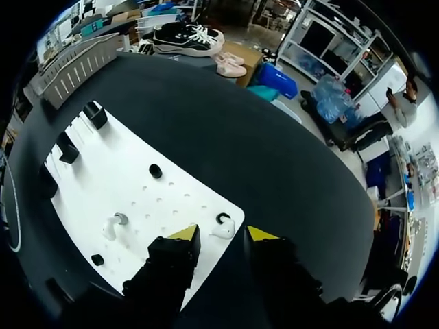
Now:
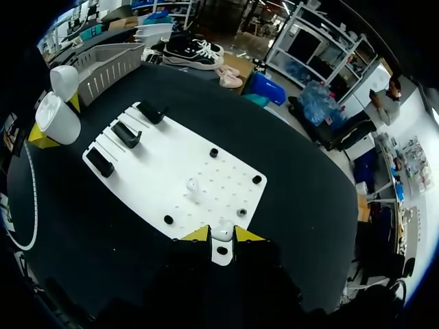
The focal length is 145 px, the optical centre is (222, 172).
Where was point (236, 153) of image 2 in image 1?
[200, 169]
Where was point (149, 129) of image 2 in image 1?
[93, 136]
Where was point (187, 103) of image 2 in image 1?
[146, 96]
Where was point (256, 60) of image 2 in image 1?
[266, 50]
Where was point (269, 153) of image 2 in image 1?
[258, 167]
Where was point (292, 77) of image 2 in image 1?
[305, 70]
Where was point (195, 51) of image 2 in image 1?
[187, 37]
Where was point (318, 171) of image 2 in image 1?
[333, 191]
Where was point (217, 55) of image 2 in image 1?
[213, 40]
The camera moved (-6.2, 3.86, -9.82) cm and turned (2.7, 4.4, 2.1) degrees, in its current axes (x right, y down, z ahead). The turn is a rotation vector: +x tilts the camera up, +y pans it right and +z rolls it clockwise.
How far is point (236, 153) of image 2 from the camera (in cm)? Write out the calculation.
Same point in image 1: (200, 169)
Lens distortion: small
With the camera's turn undone = (200, 169) rotated by (-2.7, -4.4, -2.1) degrees = (188, 177)
Parallax in x = 188 - 236 = -48 px
Pixels from centre = 188 - 222 = -34 px
Depth = (focal length · move right - pixels from centre · move ahead) / parallax = (145 · (-6.2) - (-34) · (-9.82)) / (-48) = (-899 - 333.88) / (-48) = -1232.88 / (-48) = 25.7 cm
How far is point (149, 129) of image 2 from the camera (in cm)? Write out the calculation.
Same point in image 1: (93, 136)
Lens distortion: too large to triangulate
Depth ≈ 22.0 cm
